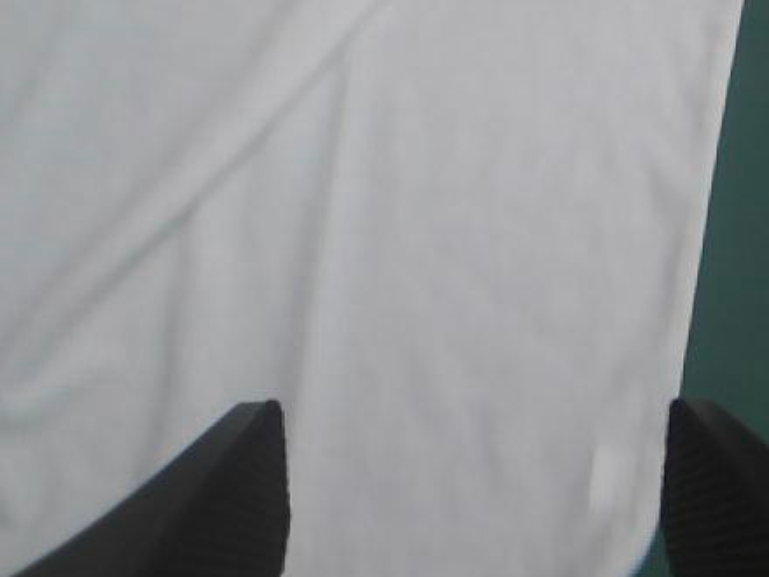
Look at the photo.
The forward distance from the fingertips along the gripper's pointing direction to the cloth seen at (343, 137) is 19 centimetres.
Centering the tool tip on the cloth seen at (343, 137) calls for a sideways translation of 4 centimetres left.
